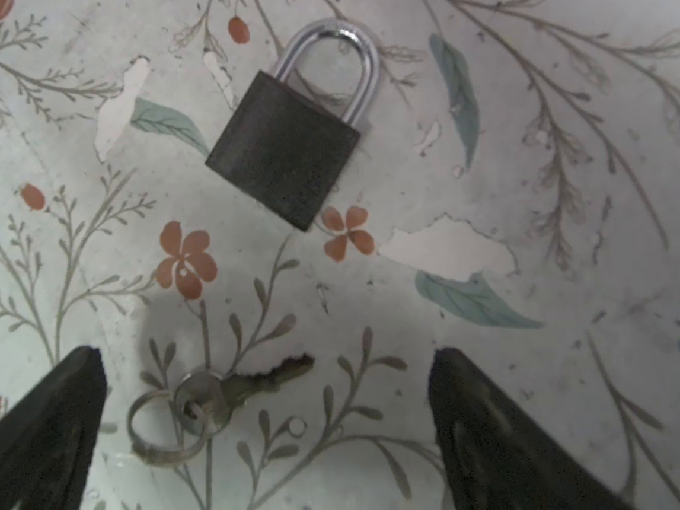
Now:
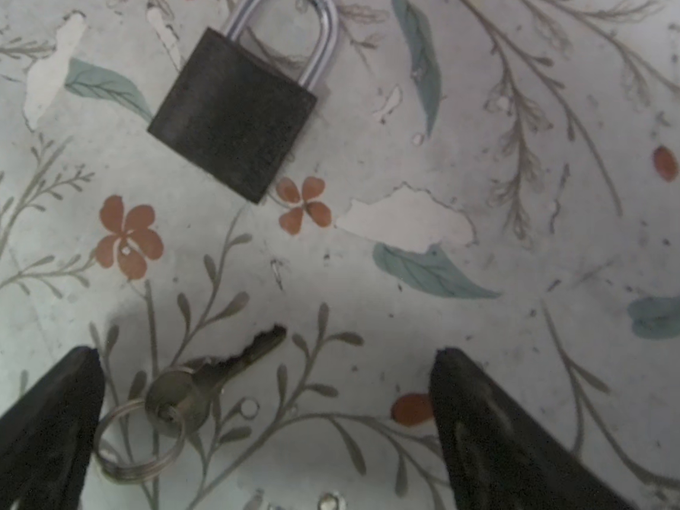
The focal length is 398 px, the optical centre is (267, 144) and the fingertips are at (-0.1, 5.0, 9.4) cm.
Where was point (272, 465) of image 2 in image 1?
[319, 483]
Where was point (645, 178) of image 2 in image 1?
out of view
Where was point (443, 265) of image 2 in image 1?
[485, 294]
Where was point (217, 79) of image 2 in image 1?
[268, 117]
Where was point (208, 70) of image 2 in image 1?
[260, 109]
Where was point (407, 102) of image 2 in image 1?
[446, 136]
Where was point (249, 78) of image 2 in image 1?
[297, 116]
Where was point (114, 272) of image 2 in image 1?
[172, 292]
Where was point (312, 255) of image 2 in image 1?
[356, 280]
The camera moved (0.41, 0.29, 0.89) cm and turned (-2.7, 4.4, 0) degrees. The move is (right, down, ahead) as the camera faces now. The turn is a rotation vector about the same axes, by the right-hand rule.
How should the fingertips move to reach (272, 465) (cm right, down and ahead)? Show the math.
Same point in image 1: (319, 483)
Lens distortion: small
Without the rotation = (319, 483) rotated by (2.7, -4.4, 0) degrees = (287, 450)
Disparity in x = 287 - 272 = 15 px
Pixels from centre = 287 - 267 = 20 px
Depth = (focal length * move right - pixels from centre * move ahead) / disparity = (398 * 0.41 - 20 * 0.89) / 15 = (163.18 - 17.8) / 15 = 145.38 / 15 = 9.7 cm
Right of the camera: about 0.1 cm
Down from the camera: about 7.3 cm
From the fingertips = (right, down, depth) - fingertips = (0.1, 7.3, 9.7) - (-0.1, 5.0, 9.4) = (0.2, 2.3, 0.3) cm
Between the fingers? no
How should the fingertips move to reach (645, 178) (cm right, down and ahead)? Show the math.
Same point in image 1: out of view, so can't triangulate
Depth by eye: about 9.9 cm
Right of the camera = (x - centre x) * depth / focal length = (645 - 267) * 9.9 / 398 = 9.4 cm
Down from the camera = (y - centre y) * depth / focal length = (178 - 144) * 9.9 / 398 = 0.8 cm
From the fingertips = (right, down, depth) - fingertips = (9.4, 0.8, 9.9) - (-0.1, 5.0, 9.4) = (9.5, -4.2, 0.5) cm
Between the fingers? no
